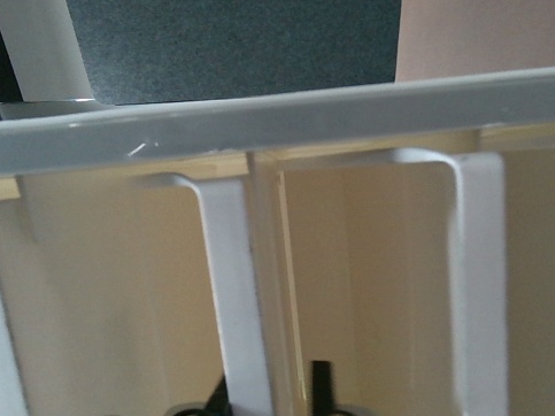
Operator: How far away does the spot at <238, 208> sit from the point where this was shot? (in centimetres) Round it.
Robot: 12 cm.
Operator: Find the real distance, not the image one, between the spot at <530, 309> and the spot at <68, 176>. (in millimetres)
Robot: 187 mm.
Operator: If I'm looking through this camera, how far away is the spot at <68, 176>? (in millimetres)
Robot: 148 mm.
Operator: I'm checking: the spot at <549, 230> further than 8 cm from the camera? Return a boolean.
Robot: True
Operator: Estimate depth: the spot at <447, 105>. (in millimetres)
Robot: 107 mm.
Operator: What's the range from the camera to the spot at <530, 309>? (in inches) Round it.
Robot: 7 in.
